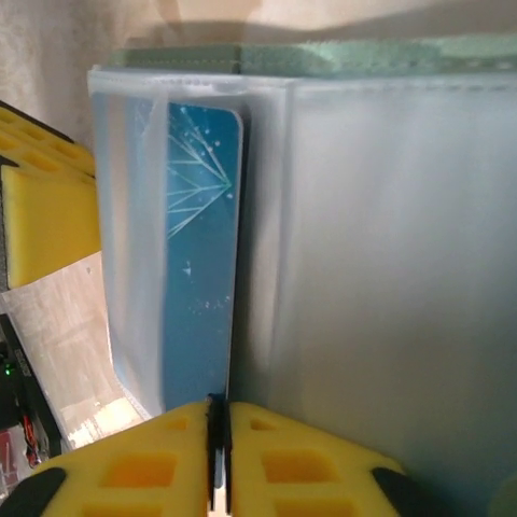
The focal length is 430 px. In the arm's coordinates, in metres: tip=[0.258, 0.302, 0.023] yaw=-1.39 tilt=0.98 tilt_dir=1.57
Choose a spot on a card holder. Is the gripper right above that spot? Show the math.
Card holder: pixel (336, 56)
Where the gripper would land: (263, 403)
Gap right in the image ≈ 0.015 m
Gap up in the image ≈ 0.073 m
Image right, in the arm's axes = (cos(yaw), sin(yaw)) = (cos(-1.39), sin(-1.39)) = (0.180, -0.984)
Image up, in the arm's axes = (-sin(yaw), cos(yaw)) = (0.984, 0.180)
Move = gap right × image right + gap up × image up = 0.015 × (0.180, -0.984) + 0.073 × (0.984, 0.180) = (0.075, -0.002) m
Goal = tip + move = (0.258, 0.302) + (0.075, -0.002) = (0.333, 0.300) m
Distance to move = √(0.075² + (-0.002)²) = 0.075 m
Lined up (within 0.02 m)? 0.075 ≥ 0.02, so no
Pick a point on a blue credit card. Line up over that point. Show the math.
Blue credit card: pixel (196, 248)
Where the gripper would land: (263, 403)
Gap right in the image ≈ -0.006 m
Gap up in the image ≈ 0.040 m
Image right, in the arm's axes = (cos(yaw), sin(yaw)) = (cos(-1.39), sin(-1.39)) = (0.180, -0.984)
Image up, in the arm's axes = (-sin(yaw), cos(yaw)) = (0.984, 0.180)
Move = gap right × image right + gap up × image up = -0.006 × (0.180, -0.984) + 0.040 × (0.984, 0.180) = (0.038, 0.013) m
Goal = tip + move = (0.258, 0.302) + (0.038, 0.013) = (0.296, 0.315) m
Distance to move = √(0.038² + 0.013²) = 0.040 m
Lined up before moving (within 0.02 m)? 0.040 ≥ 0.02, so no
